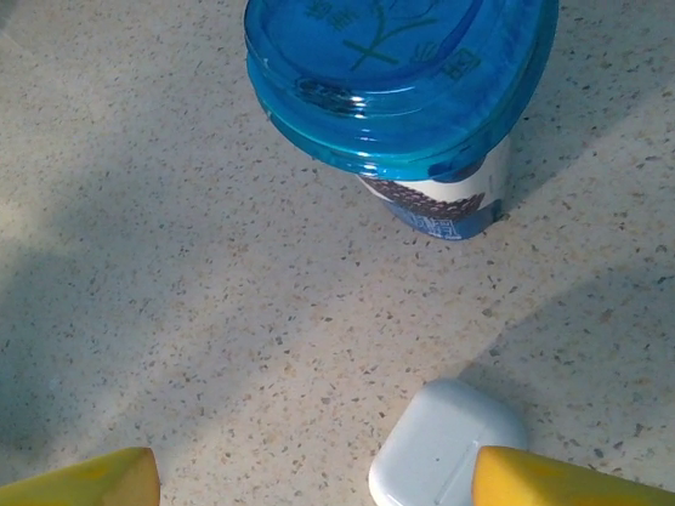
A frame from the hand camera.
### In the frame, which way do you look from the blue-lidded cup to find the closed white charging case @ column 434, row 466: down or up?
down

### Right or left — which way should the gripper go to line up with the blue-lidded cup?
right

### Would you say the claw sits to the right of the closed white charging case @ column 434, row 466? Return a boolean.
false

